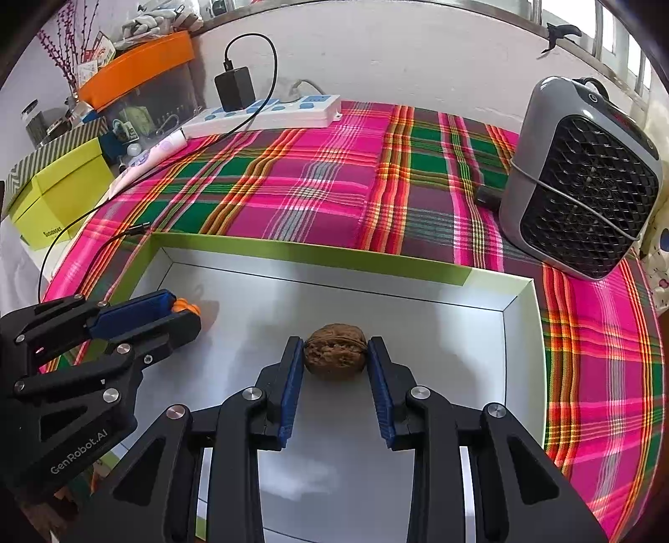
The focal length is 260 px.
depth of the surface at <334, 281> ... 15 centimetres
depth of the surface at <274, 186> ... 21 centimetres
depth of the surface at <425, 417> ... 7 centimetres
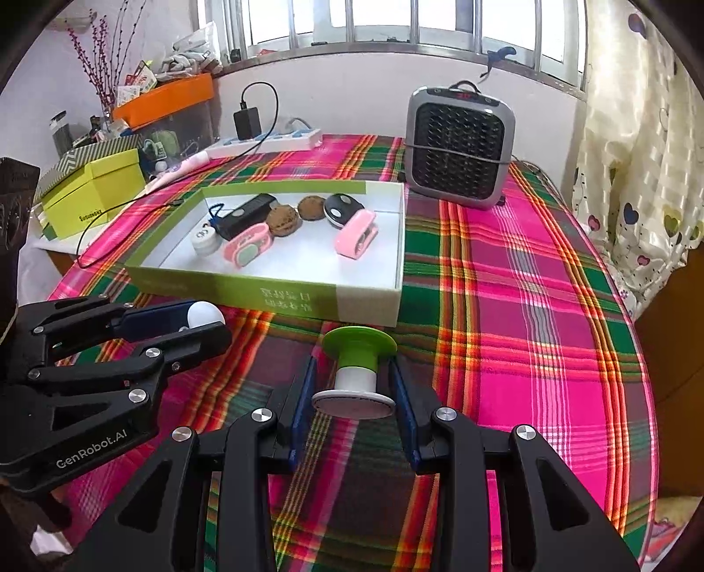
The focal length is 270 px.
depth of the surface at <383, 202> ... 26 centimetres
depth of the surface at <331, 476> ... 12 centimetres
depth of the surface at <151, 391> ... 8 centimetres
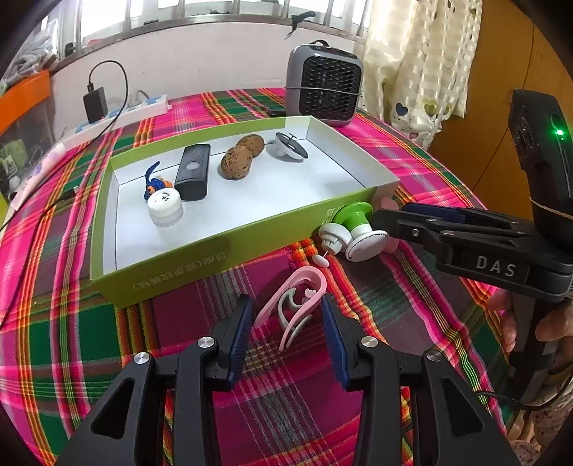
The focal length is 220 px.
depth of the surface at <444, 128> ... 72 centimetres
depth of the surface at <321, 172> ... 22 centimetres
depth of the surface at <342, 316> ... 9 centimetres
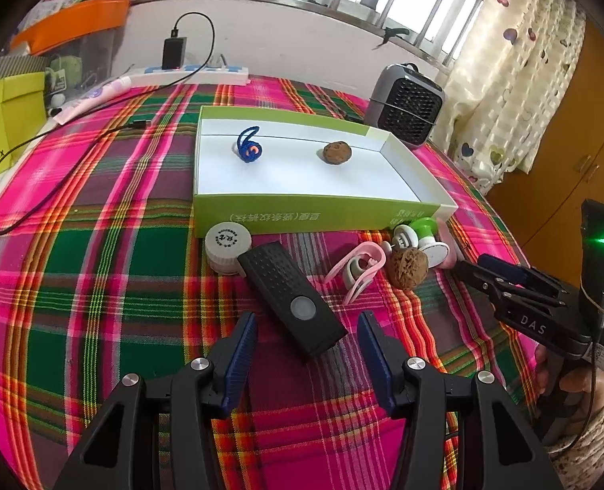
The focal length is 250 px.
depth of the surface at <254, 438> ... 9 centimetres
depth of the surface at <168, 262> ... 13 centimetres
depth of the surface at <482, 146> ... 63 centimetres
